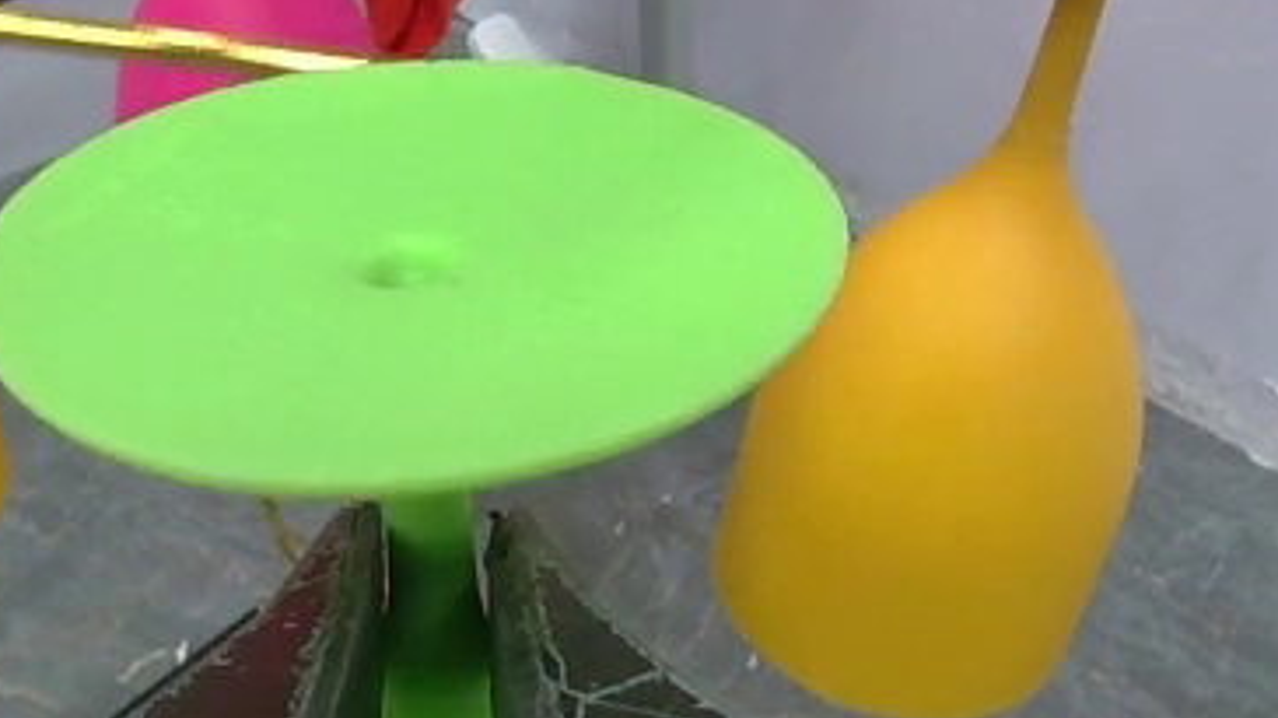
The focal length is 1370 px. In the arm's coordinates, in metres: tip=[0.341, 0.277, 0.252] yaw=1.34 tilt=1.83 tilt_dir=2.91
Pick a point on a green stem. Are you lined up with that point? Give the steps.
Green stem: at (446, 702)
Spot straight below the gripper: (434, 540)
Error right in the picture: about 0.001 m
Error up in the picture: about -0.025 m
Picture right, in the arm's axes = (cos(yaw), sin(yaw)) = (cos(1.34), sin(1.34)) = (0.229, 0.973)
Picture up, in the arm's axes = (-sin(yaw), cos(yaw)) = (-0.973, 0.229)
Move = error right * picture right + error up * picture up = 0.001 * (0.229, 0.973) + (-0.025) * (-0.973, 0.229) = (0.025, -0.005) m
Goal = tip + move = (0.341, 0.277) + (0.025, -0.005) = (0.366, 0.272) m
Distance to move = sqrt(0.025^2 + (-0.005)^2) = 0.025 m
Lined up (within 0.02 m)? 0.025 >= 0.02, so no
